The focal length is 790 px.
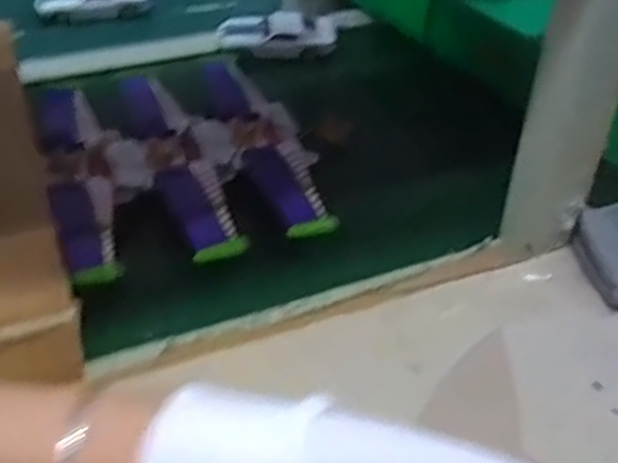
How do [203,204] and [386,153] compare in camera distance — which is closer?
[203,204]

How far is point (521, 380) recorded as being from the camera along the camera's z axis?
0.55m

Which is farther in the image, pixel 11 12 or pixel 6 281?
pixel 11 12

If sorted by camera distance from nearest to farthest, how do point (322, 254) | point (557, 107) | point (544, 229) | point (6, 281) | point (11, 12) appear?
point (6, 281)
point (557, 107)
point (544, 229)
point (322, 254)
point (11, 12)

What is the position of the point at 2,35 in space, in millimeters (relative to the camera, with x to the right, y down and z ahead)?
(-302, -194, 778)

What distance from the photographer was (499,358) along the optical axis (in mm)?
551

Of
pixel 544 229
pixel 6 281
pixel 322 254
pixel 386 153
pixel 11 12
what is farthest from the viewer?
pixel 11 12

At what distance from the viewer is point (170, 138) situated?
721 millimetres

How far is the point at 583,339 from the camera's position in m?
0.57

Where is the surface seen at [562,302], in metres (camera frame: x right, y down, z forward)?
(0.189, 0.052, 0.594)

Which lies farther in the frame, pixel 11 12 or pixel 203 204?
pixel 11 12

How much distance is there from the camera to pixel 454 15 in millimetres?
865

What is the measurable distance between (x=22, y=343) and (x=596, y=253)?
42.0 cm

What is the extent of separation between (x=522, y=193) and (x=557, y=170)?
0.116 feet

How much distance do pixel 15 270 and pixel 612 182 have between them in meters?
0.52

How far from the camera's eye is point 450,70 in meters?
0.89

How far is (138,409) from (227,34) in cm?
51.1

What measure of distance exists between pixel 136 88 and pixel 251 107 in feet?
0.39

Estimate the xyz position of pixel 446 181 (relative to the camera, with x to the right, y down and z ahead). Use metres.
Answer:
(0.132, -0.049, 0.763)

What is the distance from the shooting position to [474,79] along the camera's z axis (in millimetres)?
863

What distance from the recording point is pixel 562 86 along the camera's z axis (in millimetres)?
555

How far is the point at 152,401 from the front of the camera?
51.4cm

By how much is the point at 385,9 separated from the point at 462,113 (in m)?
0.21
